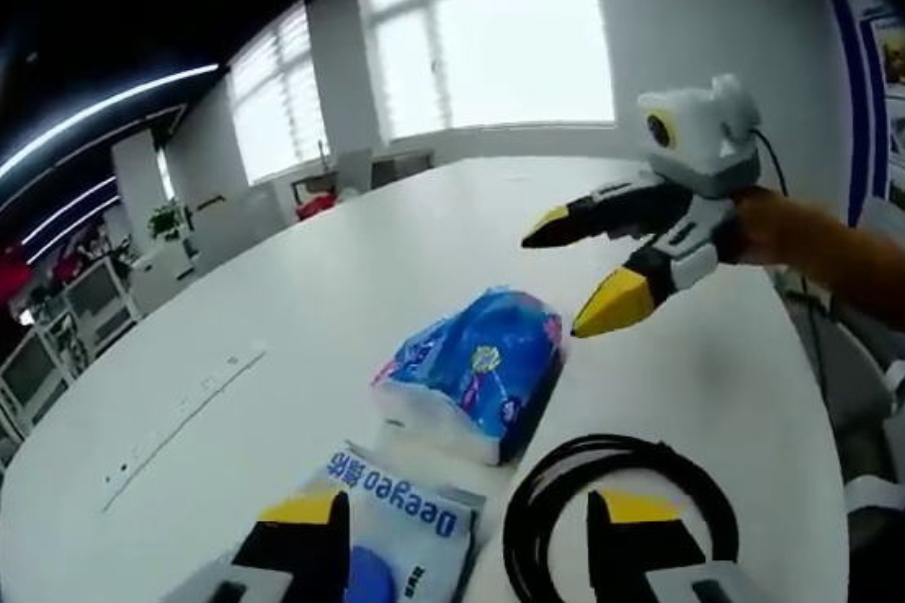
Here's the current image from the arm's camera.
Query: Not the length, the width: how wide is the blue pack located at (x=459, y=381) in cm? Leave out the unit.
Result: 8.9
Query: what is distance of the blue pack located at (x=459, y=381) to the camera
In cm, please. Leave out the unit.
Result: 21.3
